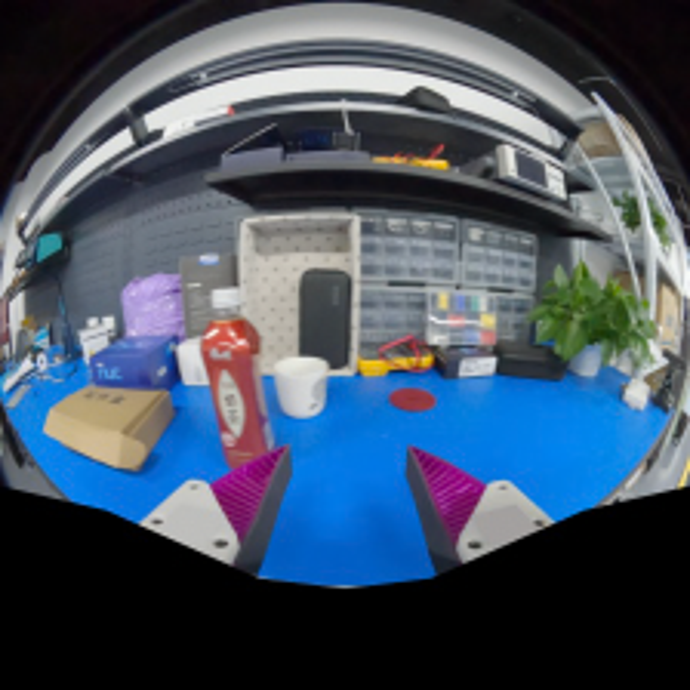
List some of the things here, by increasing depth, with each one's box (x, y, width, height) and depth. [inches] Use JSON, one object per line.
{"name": "red drink bottle", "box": [200, 286, 74, 182], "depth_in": 9.6}
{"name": "white cup", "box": [274, 357, 56, 62], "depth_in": 15.8}
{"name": "blue tissue box", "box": [89, 336, 90, 55], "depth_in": 16.0}
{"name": "red round coaster", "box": [388, 388, 49, 25], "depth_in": 19.6}
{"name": "purple plastic bag", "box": [120, 274, 65, 65], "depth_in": 21.8}
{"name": "black speaker", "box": [299, 268, 52, 102], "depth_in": 21.9}
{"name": "beige pegboard bin", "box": [237, 213, 123, 163], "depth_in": 23.5}
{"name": "clear plastic organizer box", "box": [425, 290, 74, 55], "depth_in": 24.5}
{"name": "clear plastic organizer box", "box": [360, 213, 99, 70], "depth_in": 24.7}
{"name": "clear plastic organizer box", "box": [459, 222, 80, 71], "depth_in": 24.9}
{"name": "clear plastic organizer box", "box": [360, 286, 68, 71], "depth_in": 26.5}
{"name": "clear plastic organizer box", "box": [496, 296, 40, 49], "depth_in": 26.7}

